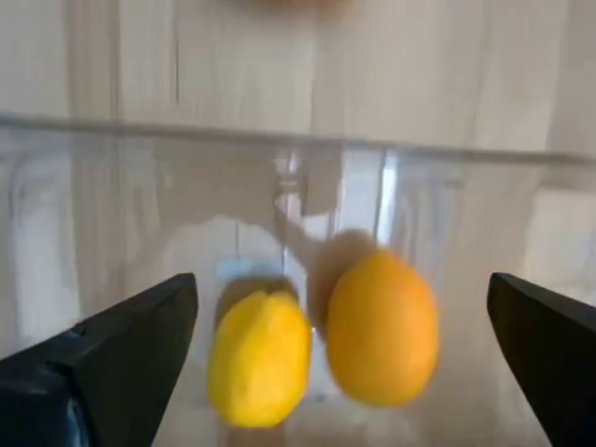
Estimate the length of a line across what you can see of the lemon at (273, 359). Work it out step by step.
Physical span ≈ 4.7 cm
Opposite edges: (210, 359), (311, 359)
Span in the image = 311 − 210 = 101 px
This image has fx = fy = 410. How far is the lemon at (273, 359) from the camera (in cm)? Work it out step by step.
Depth = focal length × physical span ÷ span in the image = 410 × 4.7 ÷ 101 = 19.1 cm
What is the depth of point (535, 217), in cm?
24.8
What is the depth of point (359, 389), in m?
0.19
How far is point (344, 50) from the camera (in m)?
0.21
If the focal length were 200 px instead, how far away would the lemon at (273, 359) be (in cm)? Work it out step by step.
Depth = focal length × physical span ÷ span in the image = 200 × 4.7 ÷ 101 = 9.3 cm
